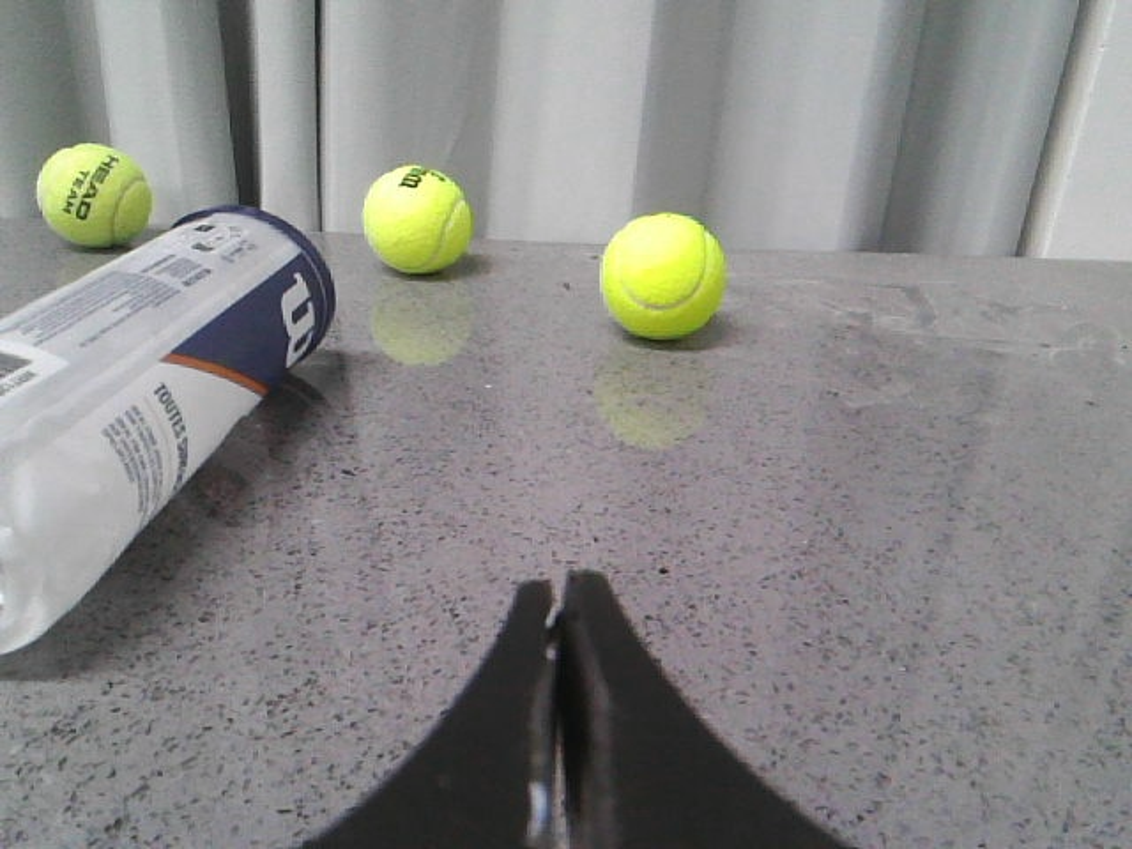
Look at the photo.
Could you tell me the width of the tennis ball located at 662,264? No need to be exact.

About 0.06 meters across.

What distance is the tennis ball located at 662,264 from the camera at? No need to be exact.

Estimated at 0.44 meters.

